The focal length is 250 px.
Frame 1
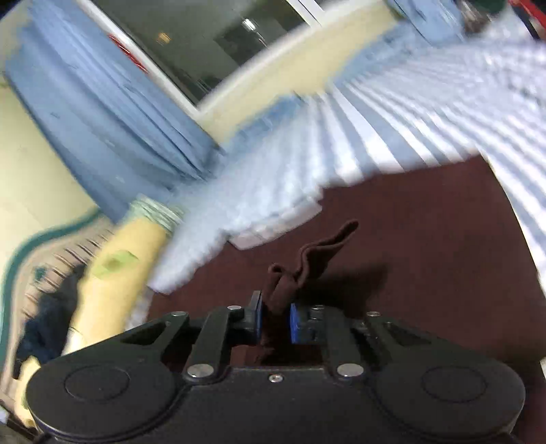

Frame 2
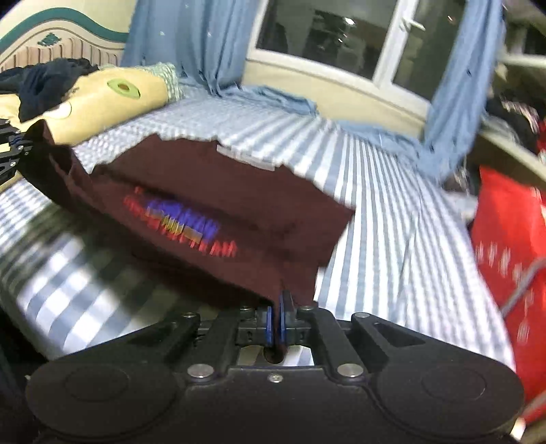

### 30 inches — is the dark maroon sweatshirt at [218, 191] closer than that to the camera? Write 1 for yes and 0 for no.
1

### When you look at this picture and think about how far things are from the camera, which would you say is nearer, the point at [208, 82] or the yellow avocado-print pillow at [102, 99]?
The yellow avocado-print pillow at [102, 99]

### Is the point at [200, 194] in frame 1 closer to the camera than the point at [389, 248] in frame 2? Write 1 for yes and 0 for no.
0

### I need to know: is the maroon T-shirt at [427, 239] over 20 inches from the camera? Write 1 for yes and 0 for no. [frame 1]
0

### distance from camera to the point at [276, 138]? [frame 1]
Approx. 34.7 inches

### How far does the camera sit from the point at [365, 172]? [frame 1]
Approx. 14.0 inches

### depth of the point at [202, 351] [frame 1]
Approx. 2.5 inches

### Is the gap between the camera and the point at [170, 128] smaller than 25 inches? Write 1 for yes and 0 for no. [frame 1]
0

